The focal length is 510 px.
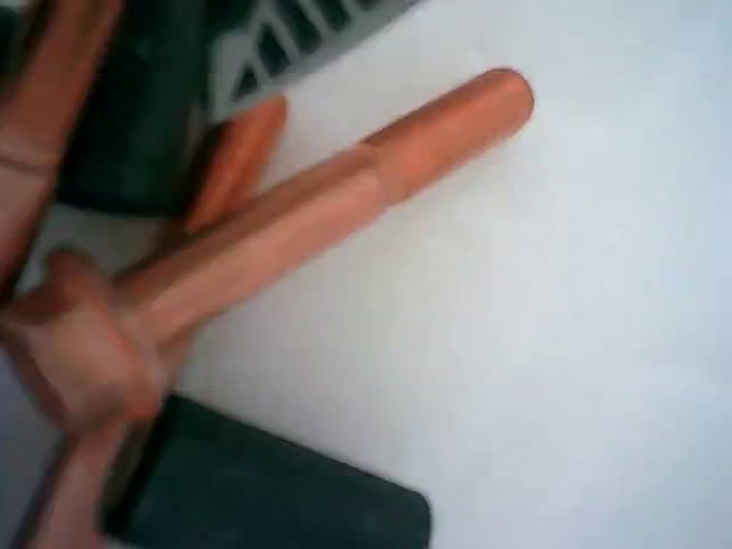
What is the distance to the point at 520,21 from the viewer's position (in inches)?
6.01

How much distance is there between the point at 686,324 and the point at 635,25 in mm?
88

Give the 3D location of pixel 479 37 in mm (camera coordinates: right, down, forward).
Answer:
(30, -70, 153)

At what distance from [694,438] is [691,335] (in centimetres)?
3.0

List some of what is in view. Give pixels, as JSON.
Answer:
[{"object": "black sleeve", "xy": [264, 493]}, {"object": "long bolt", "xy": [344, 195]}]

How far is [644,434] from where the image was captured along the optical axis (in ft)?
0.500

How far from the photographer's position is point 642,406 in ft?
0.500

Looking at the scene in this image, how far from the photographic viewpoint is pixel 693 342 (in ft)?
0.494

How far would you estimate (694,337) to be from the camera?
0.150 meters

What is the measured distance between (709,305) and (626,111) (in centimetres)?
6.2

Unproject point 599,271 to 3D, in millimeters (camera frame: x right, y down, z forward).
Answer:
(66, -1, 155)

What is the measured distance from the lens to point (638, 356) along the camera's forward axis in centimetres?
15.2

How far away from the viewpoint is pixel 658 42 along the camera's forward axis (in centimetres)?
15.1

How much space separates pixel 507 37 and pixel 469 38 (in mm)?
11

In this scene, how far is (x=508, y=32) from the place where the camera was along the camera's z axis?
15.3 centimetres
